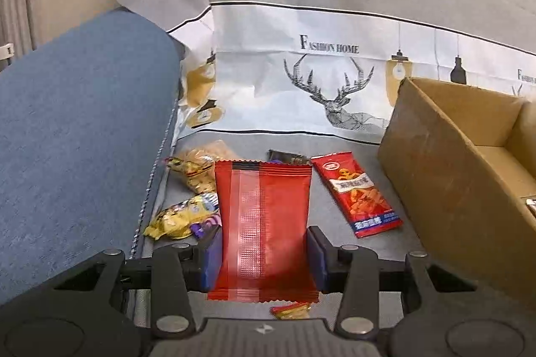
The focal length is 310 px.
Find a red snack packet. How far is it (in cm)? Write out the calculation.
Position in the image: (262, 230)
Opposite edges: (262, 301), (269, 162)
Apparent size = √((269 - 262)² + (301 - 162)²) = 139 px
Physical size ≈ 7.0 cm
Depth = focal length · physical size / apparent size = 310 · 7.0 / 139 = 15.6 cm
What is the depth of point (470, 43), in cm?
59.6
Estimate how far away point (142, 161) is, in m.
0.276
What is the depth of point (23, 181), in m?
0.127
